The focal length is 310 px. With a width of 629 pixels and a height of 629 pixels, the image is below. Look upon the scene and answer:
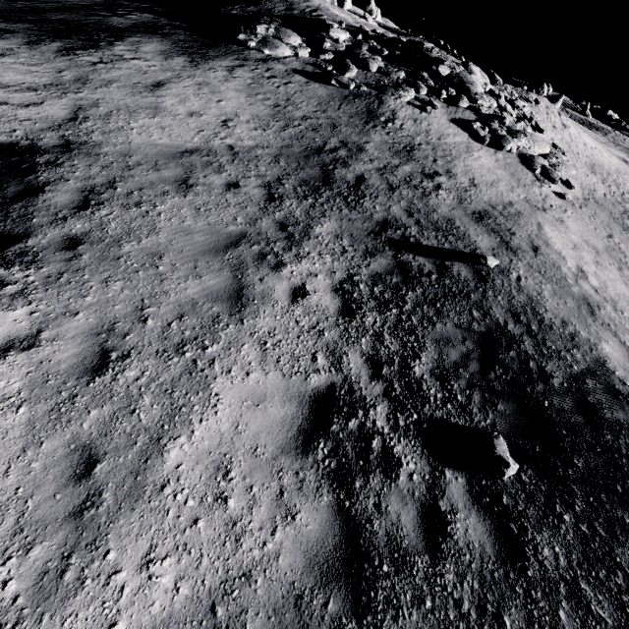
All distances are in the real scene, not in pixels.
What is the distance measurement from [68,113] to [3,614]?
425 inches

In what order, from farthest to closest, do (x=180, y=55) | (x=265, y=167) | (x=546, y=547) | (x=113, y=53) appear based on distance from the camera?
(x=180, y=55) > (x=113, y=53) > (x=265, y=167) > (x=546, y=547)

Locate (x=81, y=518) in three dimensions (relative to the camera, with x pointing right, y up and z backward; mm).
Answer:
(-2263, -1977, -3049)

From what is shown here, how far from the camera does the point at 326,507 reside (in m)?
3.75

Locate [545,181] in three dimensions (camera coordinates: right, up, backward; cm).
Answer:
(1055, 607, -1434)

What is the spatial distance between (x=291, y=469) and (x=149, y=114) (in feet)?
35.7

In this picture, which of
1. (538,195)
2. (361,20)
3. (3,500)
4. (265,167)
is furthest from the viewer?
(361,20)

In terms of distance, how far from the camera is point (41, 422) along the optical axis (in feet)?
11.7

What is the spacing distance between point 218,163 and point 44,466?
8072 mm

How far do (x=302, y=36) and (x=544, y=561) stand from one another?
2236 centimetres

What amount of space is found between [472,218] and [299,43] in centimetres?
1365

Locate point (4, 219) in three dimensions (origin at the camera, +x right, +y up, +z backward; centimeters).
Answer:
(-571, 175, -579)

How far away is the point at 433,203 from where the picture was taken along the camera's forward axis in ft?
33.2

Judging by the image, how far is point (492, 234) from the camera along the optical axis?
9734mm

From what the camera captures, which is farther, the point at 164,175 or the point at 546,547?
the point at 164,175

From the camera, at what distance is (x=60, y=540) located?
9.55 feet

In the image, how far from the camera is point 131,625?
2672mm

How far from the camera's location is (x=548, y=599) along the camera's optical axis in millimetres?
3613

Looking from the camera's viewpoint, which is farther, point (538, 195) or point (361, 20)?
point (361, 20)

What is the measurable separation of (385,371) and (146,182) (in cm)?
696

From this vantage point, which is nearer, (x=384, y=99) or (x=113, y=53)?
(x=113, y=53)

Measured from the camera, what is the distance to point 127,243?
19.6ft

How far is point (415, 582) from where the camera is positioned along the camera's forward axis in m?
3.43
